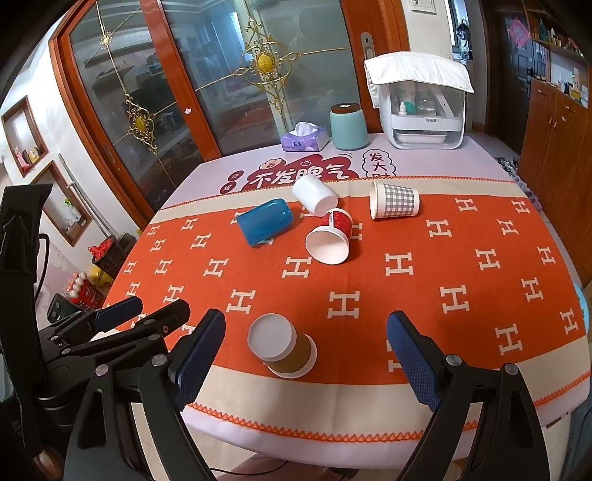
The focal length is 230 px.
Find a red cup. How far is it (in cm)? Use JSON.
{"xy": [330, 236], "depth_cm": 35.8}
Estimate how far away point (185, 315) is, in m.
0.152
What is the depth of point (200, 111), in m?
0.717
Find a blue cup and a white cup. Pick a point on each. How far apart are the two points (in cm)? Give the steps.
Blue cup: at (265, 221), depth ≈ 43.1 cm
White cup: at (315, 194), depth ≈ 44.4 cm
Difference in the image plane ≈ 11.1 cm
Depth difference = 44.4 - 43.1 = 1.3 cm
Total distance = √(difference in the image plane² + depth difference²) = √(11.1² + 1.3²) = 11.2 cm
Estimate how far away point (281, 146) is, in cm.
72.3
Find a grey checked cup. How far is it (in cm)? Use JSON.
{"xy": [394, 201], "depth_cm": 38.2}
